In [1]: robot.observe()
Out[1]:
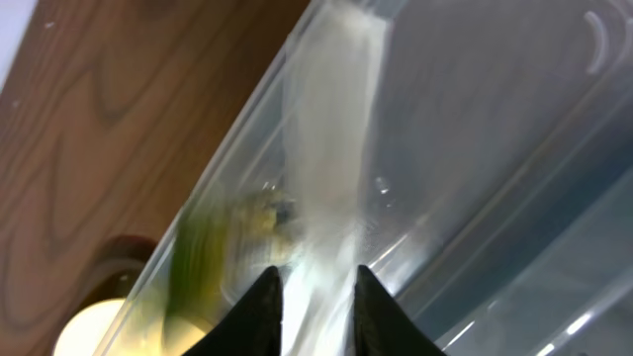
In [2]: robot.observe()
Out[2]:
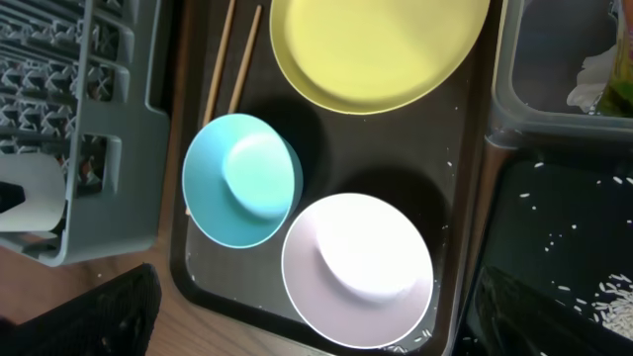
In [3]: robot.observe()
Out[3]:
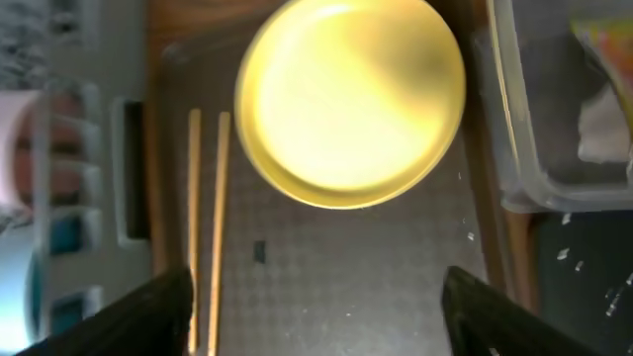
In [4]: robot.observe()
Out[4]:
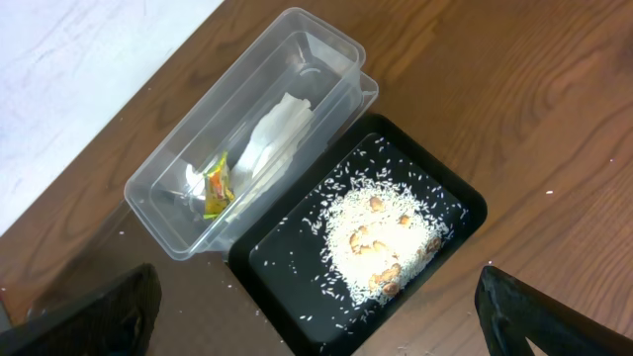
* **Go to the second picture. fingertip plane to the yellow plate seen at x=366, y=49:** 23.4 cm
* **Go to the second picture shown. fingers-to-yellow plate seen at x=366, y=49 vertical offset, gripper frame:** up by 5.5 cm
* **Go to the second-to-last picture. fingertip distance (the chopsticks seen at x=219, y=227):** 23.1 cm
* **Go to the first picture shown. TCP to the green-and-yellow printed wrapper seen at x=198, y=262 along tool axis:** 11.7 cm
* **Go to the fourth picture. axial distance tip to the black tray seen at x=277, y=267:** 26.1 cm
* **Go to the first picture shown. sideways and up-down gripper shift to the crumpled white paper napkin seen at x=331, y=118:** right by 1.1 cm; up by 2.1 cm
